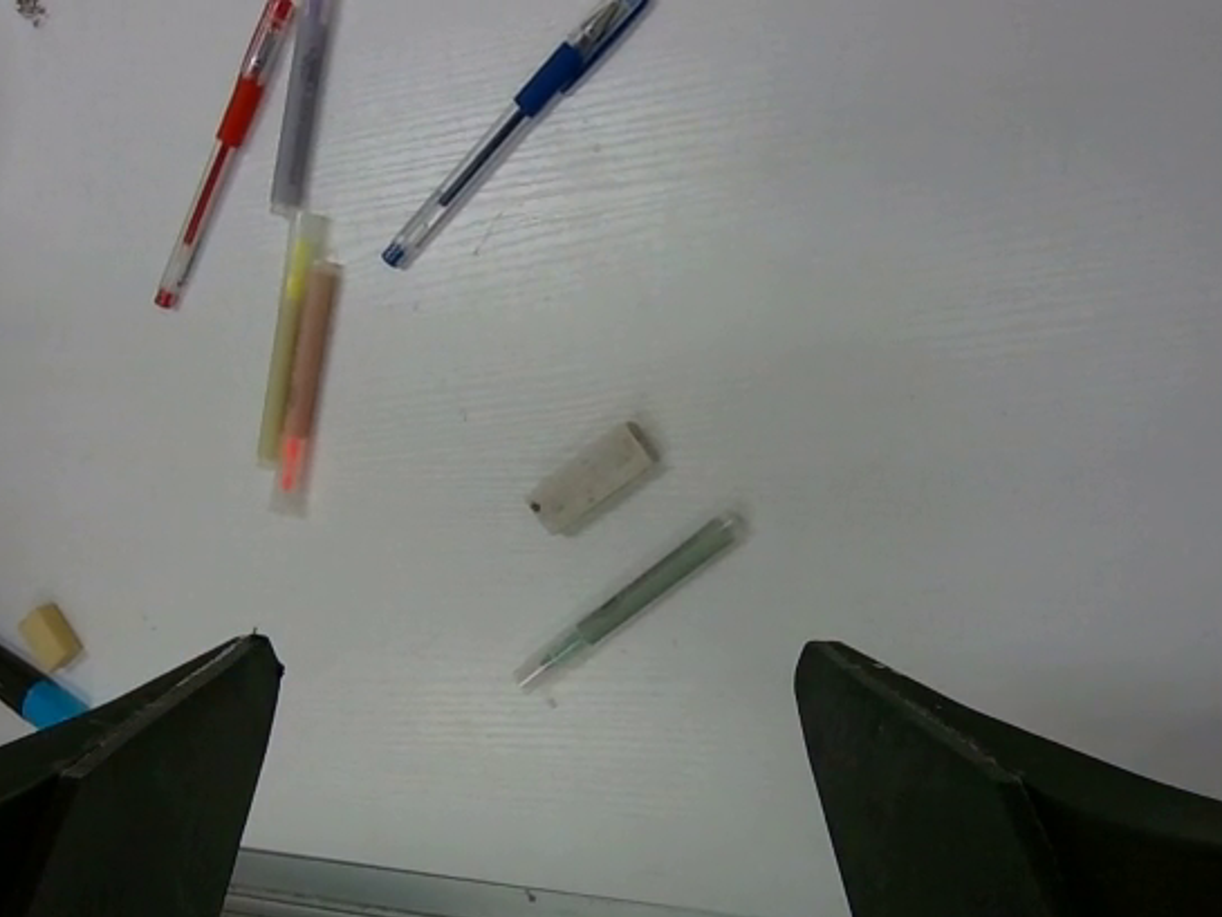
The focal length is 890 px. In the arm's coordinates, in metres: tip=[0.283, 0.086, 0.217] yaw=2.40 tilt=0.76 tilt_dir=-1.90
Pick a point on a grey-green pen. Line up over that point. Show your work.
Grey-green pen: pixel (720, 532)
Going straight down, the gripper lands at: (733, 497)
Offset right in the picture ~ -0.004 m
Offset up in the picture ~ -0.013 m
Picture right, in the arm's axes = (cos(yaw), sin(yaw)) = (cos(2.40), sin(2.40)) = (-0.737, 0.675)
Picture up, in the arm's axes = (-sin(yaw), cos(yaw)) = (-0.675, -0.737)
Move = offset right * picture right + offset up * picture up = -0.004 * (-0.737, 0.675) + (-0.013) * (-0.675, -0.737) = (0.012, 0.007) m
Goal = tip + move = (0.283, 0.086) + (0.012, 0.007) = (0.295, 0.093) m
Length of the move = sqrt(0.012**2 + 0.007**2) = 0.014 m
Lined up to begin with (within 0.02 m)? 0.014 < 0.02, so yes
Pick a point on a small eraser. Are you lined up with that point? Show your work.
Small eraser: pixel (619, 458)
Going straight down, the gripper lands at: (733, 497)
Offset right in the picture ~ -0.043 m
Offset up in the picture ~ 0.015 m
Picture right, in the arm's axes = (cos(yaw), sin(yaw)) = (cos(2.40), sin(2.40)) = (-0.737, 0.675)
Picture up, in the arm's axes = (-sin(yaw), cos(yaw)) = (-0.675, -0.737)
Move = offset right * picture right + offset up * picture up = -0.043 * (-0.737, 0.675) + 0.015 * (-0.675, -0.737) = (0.022, -0.040) m
Goal = tip + move = (0.283, 0.086) + (0.022, -0.040) = (0.305, 0.046) m
Length of the move = sqrt(0.022**2 + (-0.040)**2) = 0.046 m
Lined up (within 0.02 m)? 0.046 >= 0.02, so no
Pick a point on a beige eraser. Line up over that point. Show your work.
Beige eraser: pixel (48, 633)
Going straight down, the gripper lands at: (733, 497)
Offset right in the picture ~ -0.368 m
Offset up in the picture ~ -0.090 m
Picture right, in the arm's axes = (cos(yaw), sin(yaw)) = (cos(2.40), sin(2.40)) = (-0.737, 0.675)
Picture up, in the arm's axes = (-sin(yaw), cos(yaw)) = (-0.675, -0.737)
Move = offset right * picture right + offset up * picture up = -0.368 * (-0.737, 0.675) + (-0.090) * (-0.675, -0.737) = (0.332, -0.182) m
Goal = tip + move = (0.283, 0.086) + (0.332, -0.182) = (0.615, -0.096) m
Length of the move = sqrt(0.332**2 + (-0.182)**2) = 0.379 m
Lined up to begin with (within 0.02 m)? 0.379 >= 0.02, so no
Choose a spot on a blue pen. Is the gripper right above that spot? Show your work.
Blue pen: pixel (406, 247)
Going straight down, the gripper lands at: (733, 497)
Offset right in the picture ~ -0.141 m
Offset up in the picture ~ 0.102 m
Picture right, in the arm's axes = (cos(yaw), sin(yaw)) = (cos(2.40), sin(2.40)) = (-0.737, 0.675)
Picture up, in the arm's axes = (-sin(yaw), cos(yaw)) = (-0.675, -0.737)
Move = offset right * picture right + offset up * picture up = -0.141 * (-0.737, 0.675) + 0.102 * (-0.675, -0.737) = (0.035, -0.170) m
Goal = tip + move = (0.283, 0.086) + (0.035, -0.170) = (0.318, -0.084) m
Length of the move = sqrt(0.035**2 + (-0.170)**2) = 0.174 m
Lined up (within 0.02 m)? 0.174 >= 0.02, so no
